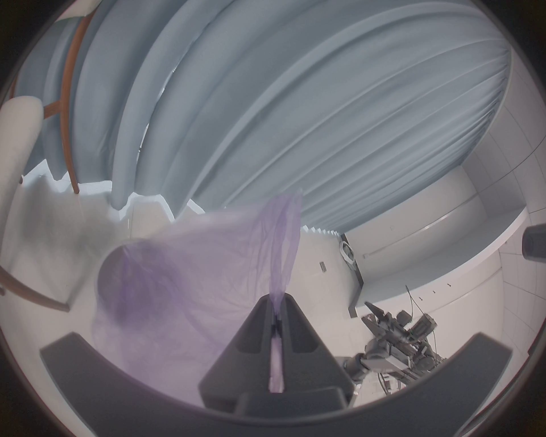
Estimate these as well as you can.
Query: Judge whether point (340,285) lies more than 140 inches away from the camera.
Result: No.
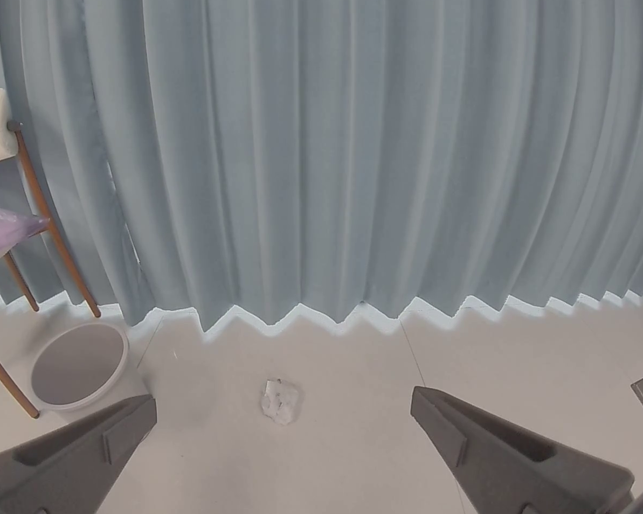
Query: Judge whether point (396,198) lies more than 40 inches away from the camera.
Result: No.
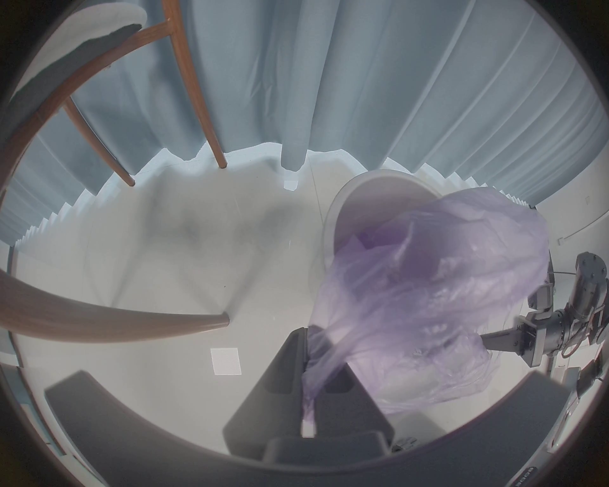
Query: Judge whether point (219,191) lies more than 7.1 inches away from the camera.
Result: Yes.
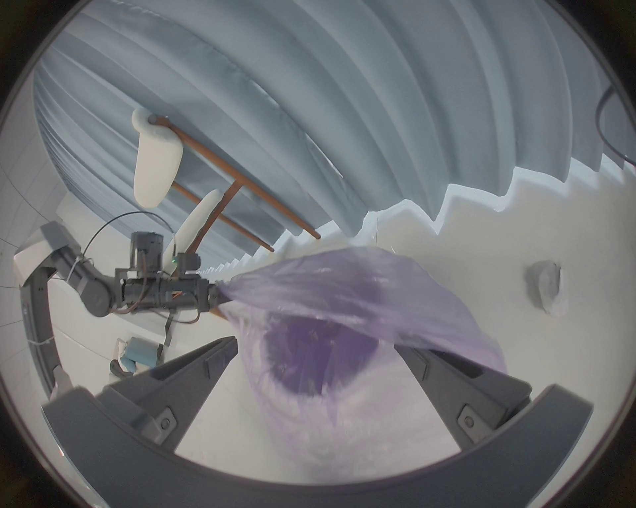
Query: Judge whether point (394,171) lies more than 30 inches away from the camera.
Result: No.
